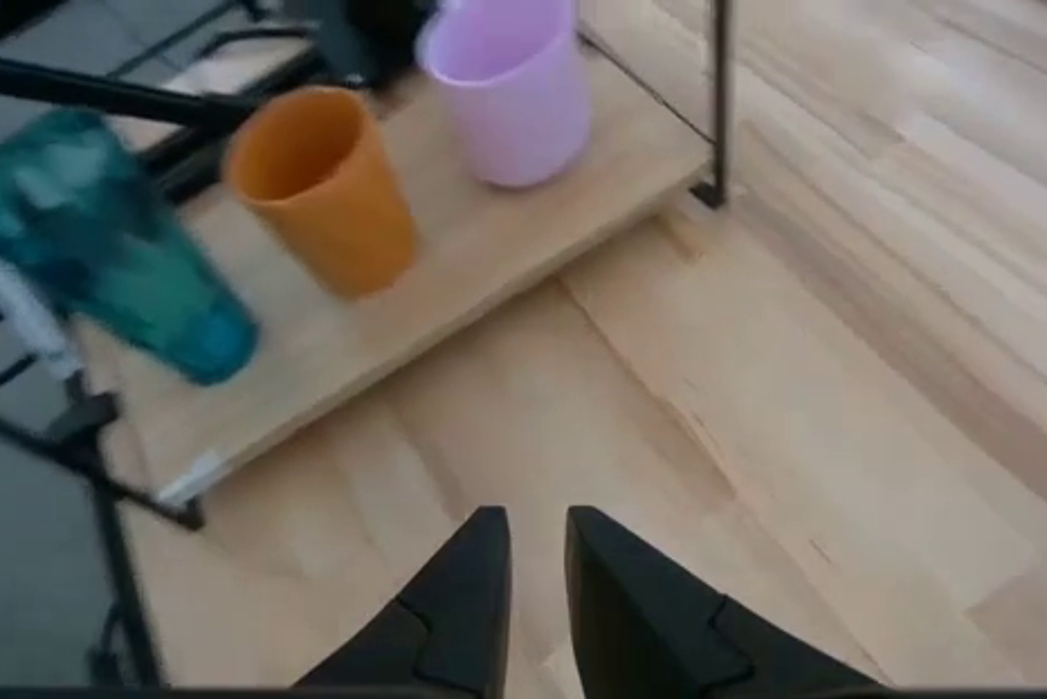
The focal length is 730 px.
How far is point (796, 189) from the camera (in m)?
0.47
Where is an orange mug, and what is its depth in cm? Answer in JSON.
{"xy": [306, 133], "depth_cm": 44.0}
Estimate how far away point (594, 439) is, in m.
0.42
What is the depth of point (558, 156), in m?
0.45
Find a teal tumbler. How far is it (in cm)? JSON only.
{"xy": [61, 205], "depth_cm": 34.2}
